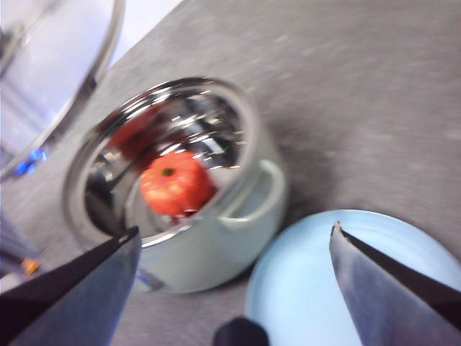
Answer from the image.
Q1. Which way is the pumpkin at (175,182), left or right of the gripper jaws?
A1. I'm going with left.

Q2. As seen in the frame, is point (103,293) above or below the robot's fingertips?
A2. In the frame, point (103,293) is below the robot's fingertips.

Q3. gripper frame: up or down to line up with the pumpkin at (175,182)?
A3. It's down.

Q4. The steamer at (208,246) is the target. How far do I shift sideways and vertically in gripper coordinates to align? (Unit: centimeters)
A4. Shift 2.6 cm left and 10.2 cm down.

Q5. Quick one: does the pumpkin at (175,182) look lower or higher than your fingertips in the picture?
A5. In the picture, the pumpkin at (175,182) appears higher than the fingertips.

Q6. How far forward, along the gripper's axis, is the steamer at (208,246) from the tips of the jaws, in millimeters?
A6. 143 mm more.

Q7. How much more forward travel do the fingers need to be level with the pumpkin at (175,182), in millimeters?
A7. 214 mm forward.

